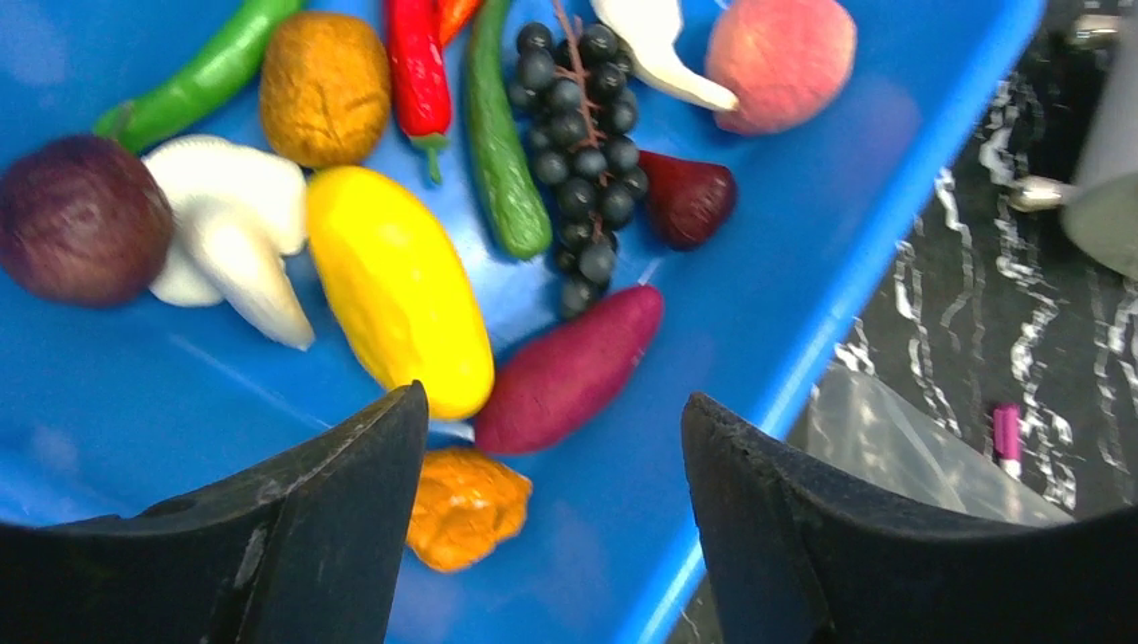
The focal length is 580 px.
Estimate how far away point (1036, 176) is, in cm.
42.4
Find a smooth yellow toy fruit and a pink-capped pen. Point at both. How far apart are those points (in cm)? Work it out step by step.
Smooth yellow toy fruit: pixel (389, 264), depth ~ 23.4 cm
Pink-capped pen: pixel (1005, 416), depth ~ 42.2 cm
Difference across the image ~ 40.8 cm
Depth difference = 42.2 - 23.4 = 18.8 cm
Total distance = sqrt(difference across the image**2 + depth difference**2) = sqrt(40.8**2 + 18.8**2) = 44.9 cm
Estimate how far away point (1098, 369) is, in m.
0.46
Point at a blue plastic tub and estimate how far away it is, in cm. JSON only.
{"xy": [152, 396], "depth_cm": 21.1}
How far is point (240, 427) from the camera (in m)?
0.24
